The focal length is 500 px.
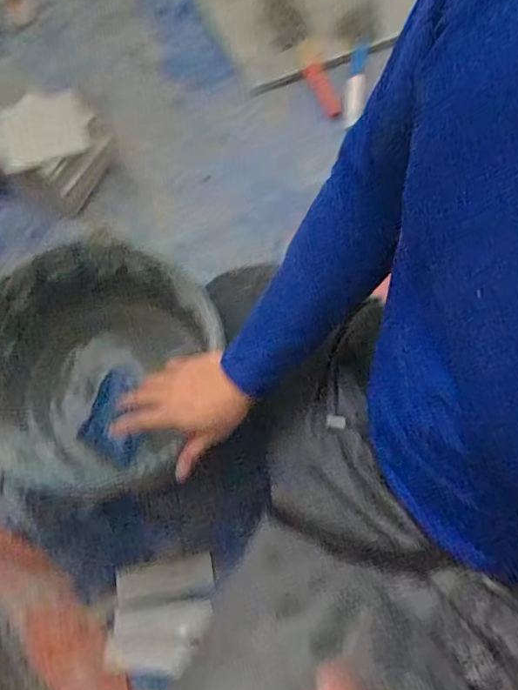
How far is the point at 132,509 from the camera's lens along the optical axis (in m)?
0.798

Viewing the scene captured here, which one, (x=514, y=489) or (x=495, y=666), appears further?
(x=514, y=489)

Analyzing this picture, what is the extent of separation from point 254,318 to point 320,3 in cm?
122.5

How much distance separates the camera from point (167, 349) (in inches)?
32.93

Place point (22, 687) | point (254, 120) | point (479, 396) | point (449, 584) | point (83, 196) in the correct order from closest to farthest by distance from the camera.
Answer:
1. point (449, 584)
2. point (479, 396)
3. point (22, 687)
4. point (83, 196)
5. point (254, 120)

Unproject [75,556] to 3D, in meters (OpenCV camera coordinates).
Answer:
(-0.283, 0.326, 0.762)

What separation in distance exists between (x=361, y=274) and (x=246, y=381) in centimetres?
16.0

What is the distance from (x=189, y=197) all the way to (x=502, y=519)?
87.3 cm

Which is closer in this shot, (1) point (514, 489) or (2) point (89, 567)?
(1) point (514, 489)

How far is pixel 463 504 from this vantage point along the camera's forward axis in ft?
1.340

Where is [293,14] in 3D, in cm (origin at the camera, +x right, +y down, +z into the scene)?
(8.8, -84.1, 126.9)

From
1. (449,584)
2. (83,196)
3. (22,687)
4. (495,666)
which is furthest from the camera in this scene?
(83,196)

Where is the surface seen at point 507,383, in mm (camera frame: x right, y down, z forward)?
(213, 33, 426)

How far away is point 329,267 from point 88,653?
67.0 centimetres

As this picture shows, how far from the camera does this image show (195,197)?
1.057 meters

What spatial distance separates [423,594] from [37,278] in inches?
22.63

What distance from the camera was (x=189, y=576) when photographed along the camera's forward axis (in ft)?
2.616

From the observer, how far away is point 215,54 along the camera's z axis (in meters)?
1.191

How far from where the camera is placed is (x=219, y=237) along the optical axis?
996 millimetres

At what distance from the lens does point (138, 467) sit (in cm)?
79.5

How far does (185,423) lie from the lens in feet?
1.752

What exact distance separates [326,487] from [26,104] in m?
0.946

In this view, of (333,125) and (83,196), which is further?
(333,125)
